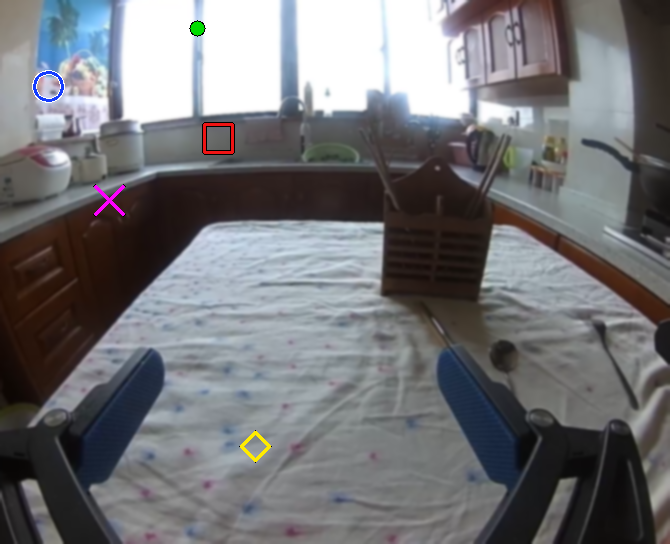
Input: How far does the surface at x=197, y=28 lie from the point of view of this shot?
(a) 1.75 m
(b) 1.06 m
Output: a
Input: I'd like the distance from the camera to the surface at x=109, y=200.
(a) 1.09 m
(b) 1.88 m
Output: a
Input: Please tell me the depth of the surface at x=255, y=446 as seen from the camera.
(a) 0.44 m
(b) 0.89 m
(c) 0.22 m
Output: c
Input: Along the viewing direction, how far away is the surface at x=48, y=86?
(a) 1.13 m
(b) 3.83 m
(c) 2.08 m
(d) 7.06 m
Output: a
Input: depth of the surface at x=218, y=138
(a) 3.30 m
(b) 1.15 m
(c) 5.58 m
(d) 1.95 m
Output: d
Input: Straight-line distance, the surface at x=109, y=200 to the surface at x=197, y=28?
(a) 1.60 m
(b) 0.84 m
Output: a
